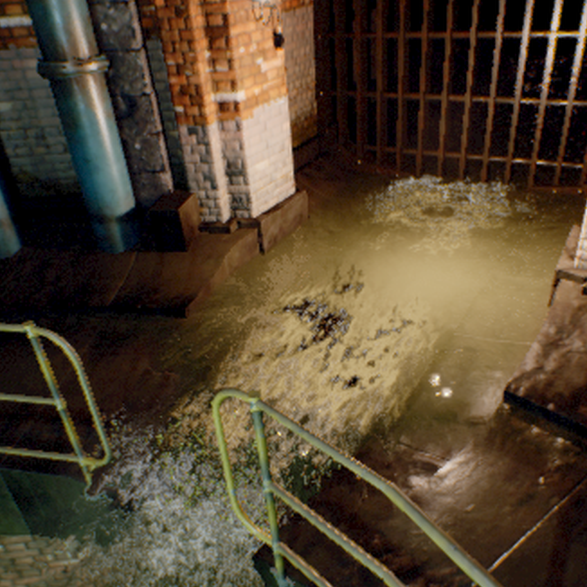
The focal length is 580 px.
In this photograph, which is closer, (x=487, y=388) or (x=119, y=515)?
(x=119, y=515)

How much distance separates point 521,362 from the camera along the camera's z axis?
4.20 m

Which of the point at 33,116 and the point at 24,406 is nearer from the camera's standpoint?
the point at 24,406

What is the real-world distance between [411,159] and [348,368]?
5.35 metres

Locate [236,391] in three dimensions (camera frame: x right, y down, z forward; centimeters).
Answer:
(-24, 43, 245)

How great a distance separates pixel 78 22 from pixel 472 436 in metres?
4.72

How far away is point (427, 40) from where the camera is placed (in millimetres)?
7451

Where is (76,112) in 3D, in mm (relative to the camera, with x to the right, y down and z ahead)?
(-1984, -1628, 5520)

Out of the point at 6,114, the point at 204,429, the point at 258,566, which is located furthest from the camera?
the point at 6,114

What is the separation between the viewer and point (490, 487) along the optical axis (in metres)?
3.37

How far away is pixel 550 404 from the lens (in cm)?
381

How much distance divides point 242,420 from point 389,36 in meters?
5.57

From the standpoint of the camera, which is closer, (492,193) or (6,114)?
(6,114)

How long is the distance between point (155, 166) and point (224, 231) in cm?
95

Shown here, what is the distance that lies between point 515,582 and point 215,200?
4.67 meters

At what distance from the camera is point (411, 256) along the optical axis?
6.62 metres

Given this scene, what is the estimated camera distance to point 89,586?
5018mm

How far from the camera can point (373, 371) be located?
15.7ft

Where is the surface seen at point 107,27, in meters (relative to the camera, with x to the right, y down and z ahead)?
(-1.69, -2.38, 5.54)

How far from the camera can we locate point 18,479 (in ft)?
12.7

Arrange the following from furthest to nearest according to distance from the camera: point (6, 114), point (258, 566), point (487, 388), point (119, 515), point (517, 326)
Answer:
point (6, 114), point (517, 326), point (487, 388), point (119, 515), point (258, 566)

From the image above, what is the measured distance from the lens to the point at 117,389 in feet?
14.8

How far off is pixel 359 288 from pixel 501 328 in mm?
1604
